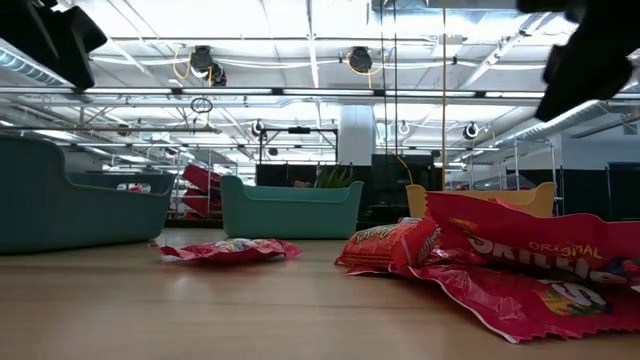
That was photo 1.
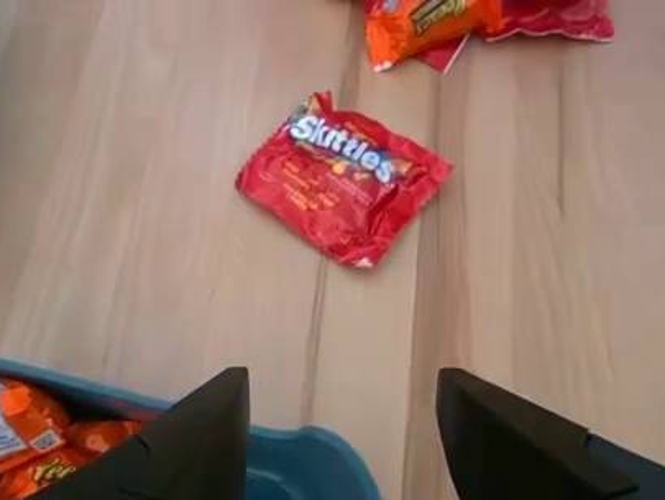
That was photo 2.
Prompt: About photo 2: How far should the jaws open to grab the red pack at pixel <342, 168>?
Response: Somewhere near 8.3 centimeters.

